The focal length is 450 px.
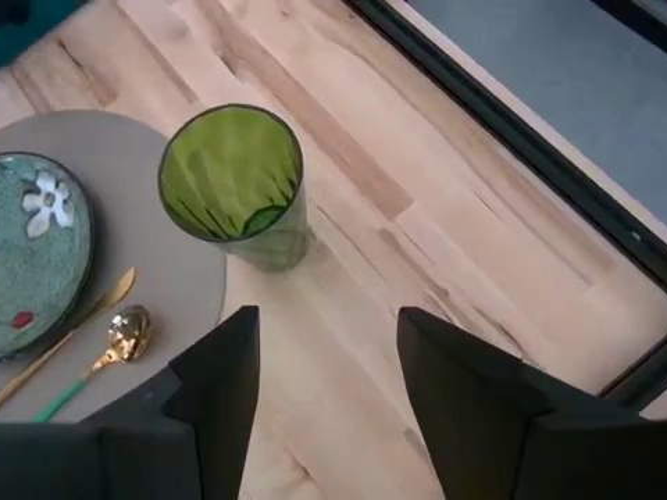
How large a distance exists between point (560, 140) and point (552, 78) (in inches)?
45.32

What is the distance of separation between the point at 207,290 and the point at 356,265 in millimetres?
140

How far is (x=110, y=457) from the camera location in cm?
3.4

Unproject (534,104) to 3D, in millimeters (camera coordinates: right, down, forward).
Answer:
(588, -428, 1385)

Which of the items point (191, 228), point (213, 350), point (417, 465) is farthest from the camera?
point (417, 465)

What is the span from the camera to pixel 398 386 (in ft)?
1.27

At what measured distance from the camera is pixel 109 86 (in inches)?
18.82

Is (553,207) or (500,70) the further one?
(500,70)

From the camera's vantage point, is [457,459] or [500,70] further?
[500,70]

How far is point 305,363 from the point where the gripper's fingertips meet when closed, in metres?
0.30

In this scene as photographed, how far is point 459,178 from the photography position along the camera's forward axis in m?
0.43

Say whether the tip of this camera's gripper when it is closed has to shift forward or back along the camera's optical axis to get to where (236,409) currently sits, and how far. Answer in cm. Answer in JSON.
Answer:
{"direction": "back", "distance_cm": 3.3}

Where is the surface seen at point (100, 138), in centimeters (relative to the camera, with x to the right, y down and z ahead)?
(-24.9, -12.0, 46.2)

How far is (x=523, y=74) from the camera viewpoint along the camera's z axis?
1412 millimetres

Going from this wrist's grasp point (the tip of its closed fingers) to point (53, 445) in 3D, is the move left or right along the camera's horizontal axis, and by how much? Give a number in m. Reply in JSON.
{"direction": "left", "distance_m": 0.022}

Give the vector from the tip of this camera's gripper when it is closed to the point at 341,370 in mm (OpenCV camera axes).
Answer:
(5, 85, 283)

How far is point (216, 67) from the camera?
476 millimetres

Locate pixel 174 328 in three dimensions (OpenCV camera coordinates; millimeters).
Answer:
(-148, 73, 407)

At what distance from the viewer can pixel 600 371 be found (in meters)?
0.39

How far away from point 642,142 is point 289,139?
1.41 m

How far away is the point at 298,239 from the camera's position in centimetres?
35.2

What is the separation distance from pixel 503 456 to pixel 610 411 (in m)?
0.01

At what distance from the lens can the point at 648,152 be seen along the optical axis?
1331 mm

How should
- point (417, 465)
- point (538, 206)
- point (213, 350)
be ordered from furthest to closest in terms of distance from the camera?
point (538, 206) → point (417, 465) → point (213, 350)

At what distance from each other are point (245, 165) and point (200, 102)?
0.17 meters

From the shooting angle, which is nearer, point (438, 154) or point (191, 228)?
point (191, 228)

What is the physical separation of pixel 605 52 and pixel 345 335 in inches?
57.05
